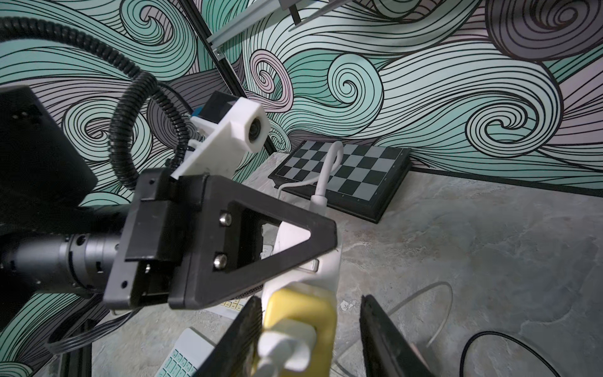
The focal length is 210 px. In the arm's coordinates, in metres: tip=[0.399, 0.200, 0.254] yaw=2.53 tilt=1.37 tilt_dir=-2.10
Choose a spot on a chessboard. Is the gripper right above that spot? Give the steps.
Chessboard: pixel (365, 182)
Spot straight below the gripper: below the image
Gap right in the image ≈ 0.041 m
Gap up in the image ≈ 0.319 m
Image right, in the arm's axes = (cos(yaw), sin(yaw)) = (cos(2.53), sin(2.53)) = (-0.819, 0.574)
Image up, in the arm's axes = (-sin(yaw), cos(yaw)) = (-0.574, -0.819)
Move = gap right × image right + gap up × image up = 0.041 × (-0.819, 0.574) + 0.319 × (-0.574, -0.819) = (-0.217, -0.238) m
New position = tip + move = (0.399, 0.200) + (-0.217, -0.238) = (0.182, -0.038) m
Length of the move = √((-0.217)² + (-0.238)²) = 0.322 m
Lined up (within 0.02 m)? 0.322 ≥ 0.02, so no
